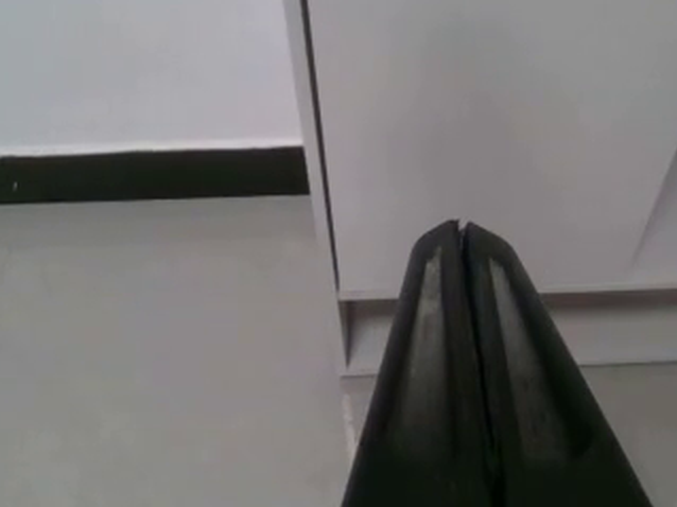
In terms of depth, which comes first from the camera: the spot at pixel (656, 310) or the closed door at (514, 58)?
=> The closed door at (514, 58), by the look of it.
Find the real distance, not the image one, between the spot at pixel (151, 431) and the closed door at (514, 58).
=> Straight line: 525 mm.
What distance is there between the spot at pixel (289, 418) and the spot at pixel (656, 310)?
=> Straight line: 426 mm.
i need the depth for the spot at pixel (164, 20)
=> About 759 mm.
